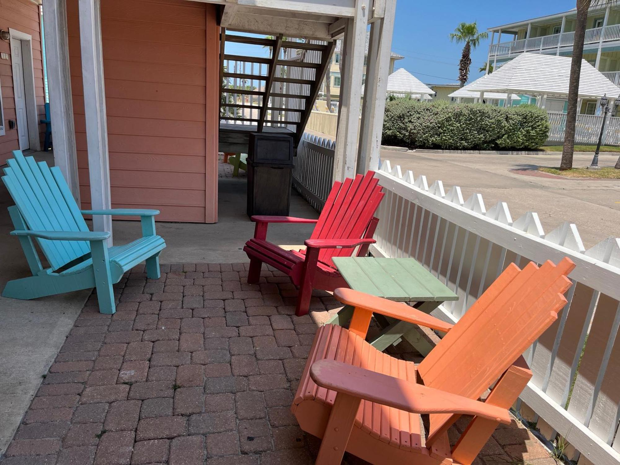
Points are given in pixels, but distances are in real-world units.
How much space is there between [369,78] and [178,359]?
3.03 meters

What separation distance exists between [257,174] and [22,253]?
106 inches

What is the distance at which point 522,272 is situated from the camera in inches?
74.9

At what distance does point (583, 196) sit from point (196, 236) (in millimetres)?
8848

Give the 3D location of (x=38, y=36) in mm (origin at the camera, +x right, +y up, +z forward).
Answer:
(-6030, 4351, 10375)

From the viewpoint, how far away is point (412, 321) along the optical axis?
2.22m

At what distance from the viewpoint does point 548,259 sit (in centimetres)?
220

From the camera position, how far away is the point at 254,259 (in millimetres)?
3660

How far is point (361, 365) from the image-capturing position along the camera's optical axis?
208 centimetres

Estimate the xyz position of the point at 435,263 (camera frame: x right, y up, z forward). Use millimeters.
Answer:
(909, -226, 3398)

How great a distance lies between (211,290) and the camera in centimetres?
361

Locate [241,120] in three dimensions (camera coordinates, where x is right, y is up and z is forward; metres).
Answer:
(-1.16, 1.91, 7.93)

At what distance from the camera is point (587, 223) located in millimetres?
7562

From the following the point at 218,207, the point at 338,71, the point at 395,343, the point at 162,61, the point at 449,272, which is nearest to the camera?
the point at 395,343

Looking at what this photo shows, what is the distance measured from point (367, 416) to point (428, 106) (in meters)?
16.7

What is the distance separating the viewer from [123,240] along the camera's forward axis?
15.5 ft

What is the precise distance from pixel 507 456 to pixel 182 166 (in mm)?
4424

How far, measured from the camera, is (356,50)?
3.98m

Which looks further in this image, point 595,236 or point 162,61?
point 595,236

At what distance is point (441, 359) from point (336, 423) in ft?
2.11

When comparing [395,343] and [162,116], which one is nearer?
[395,343]

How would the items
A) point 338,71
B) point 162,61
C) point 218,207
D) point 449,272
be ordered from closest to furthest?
point 449,272 → point 162,61 → point 218,207 → point 338,71
